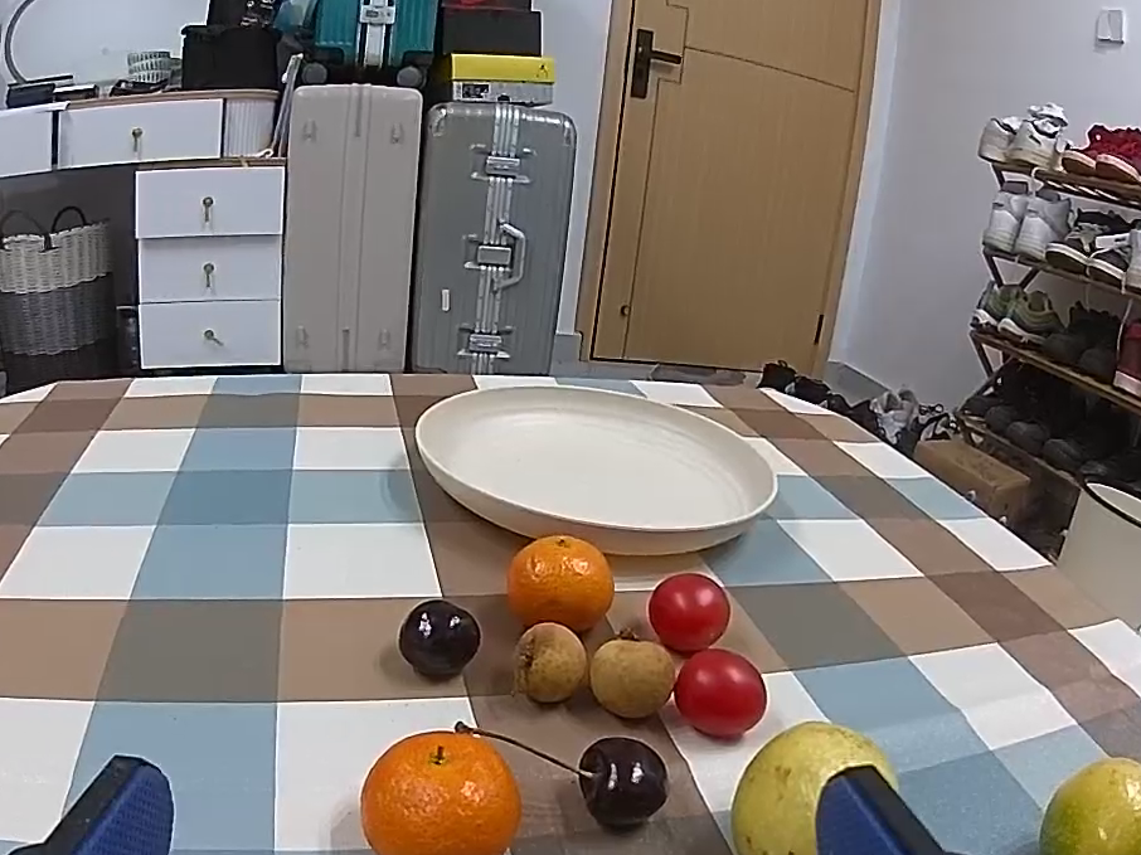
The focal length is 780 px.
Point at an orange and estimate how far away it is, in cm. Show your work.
Location: (440, 798)
Edges: (360, 808), (520, 808)
Apparent size = 520 − 360 = 160 px
Physical size ≈ 4.1 cm
Depth = focal length × physical size ÷ apparent size = 780 × 4.1 ÷ 160 = 20.0 cm
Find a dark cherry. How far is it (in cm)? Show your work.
Location: (440, 634)
Edges: (403, 622), (473, 657)
Apparent size = √((473 − 403)² + (657 − 622)²) = 78 px
Physical size ≈ 2.7 cm
Depth = focal length × physical size ÷ apparent size = 780 × 2.7 ÷ 78 = 27.0 cm
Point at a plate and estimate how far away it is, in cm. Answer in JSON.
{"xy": [636, 475], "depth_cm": 44.1}
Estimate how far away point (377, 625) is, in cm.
29.7
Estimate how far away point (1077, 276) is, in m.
1.234
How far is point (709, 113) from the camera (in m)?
2.057
